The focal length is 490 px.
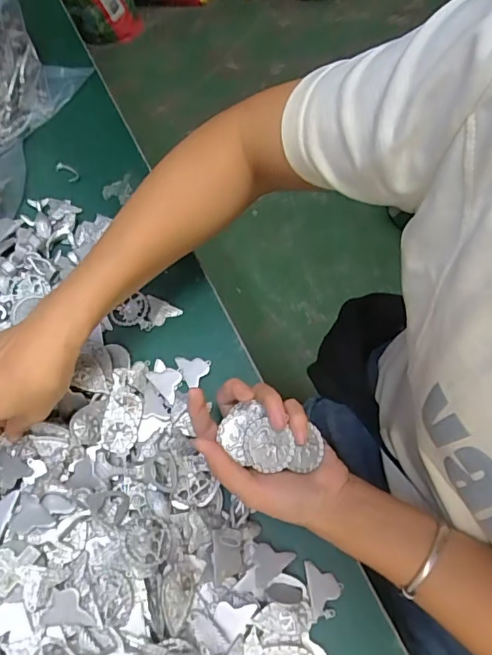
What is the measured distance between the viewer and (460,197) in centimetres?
25.3

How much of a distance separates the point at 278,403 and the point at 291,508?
0.071m

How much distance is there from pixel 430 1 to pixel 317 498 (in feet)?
6.117

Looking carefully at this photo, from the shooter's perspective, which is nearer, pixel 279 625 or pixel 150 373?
pixel 279 625

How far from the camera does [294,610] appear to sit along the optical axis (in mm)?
343

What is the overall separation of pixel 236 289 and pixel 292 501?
36.30 inches

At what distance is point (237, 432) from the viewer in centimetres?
34.6

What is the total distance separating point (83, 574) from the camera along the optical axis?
1.088ft

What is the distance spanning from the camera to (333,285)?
1243mm

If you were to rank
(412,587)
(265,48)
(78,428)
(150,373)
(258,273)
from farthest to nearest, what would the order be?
(265,48), (258,273), (150,373), (78,428), (412,587)

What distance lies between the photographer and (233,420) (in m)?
0.348

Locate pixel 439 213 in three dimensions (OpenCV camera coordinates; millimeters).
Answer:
(106, -63, 269)

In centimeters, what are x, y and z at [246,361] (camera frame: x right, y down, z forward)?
(0.1, 2.9, 41.9)

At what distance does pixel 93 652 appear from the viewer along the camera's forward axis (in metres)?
0.311

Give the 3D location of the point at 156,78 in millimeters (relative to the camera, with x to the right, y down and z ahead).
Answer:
(-319, -883, 1735)

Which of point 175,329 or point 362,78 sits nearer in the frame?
point 362,78

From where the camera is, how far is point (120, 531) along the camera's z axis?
33.9 cm

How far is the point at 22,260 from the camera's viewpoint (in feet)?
1.446

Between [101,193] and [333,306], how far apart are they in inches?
32.67

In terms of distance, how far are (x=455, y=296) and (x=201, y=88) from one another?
55.57 inches

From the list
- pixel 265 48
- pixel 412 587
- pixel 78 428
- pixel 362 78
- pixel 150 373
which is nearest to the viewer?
pixel 362 78

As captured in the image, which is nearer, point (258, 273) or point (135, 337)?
point (135, 337)

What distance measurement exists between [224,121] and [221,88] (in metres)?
1.276
